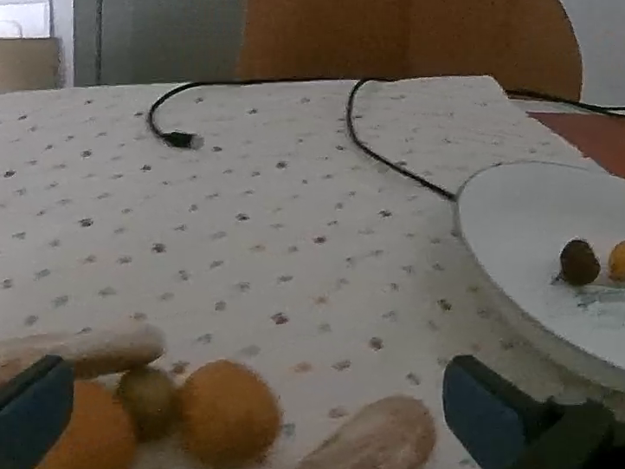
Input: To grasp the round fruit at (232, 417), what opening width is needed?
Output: about 35 mm
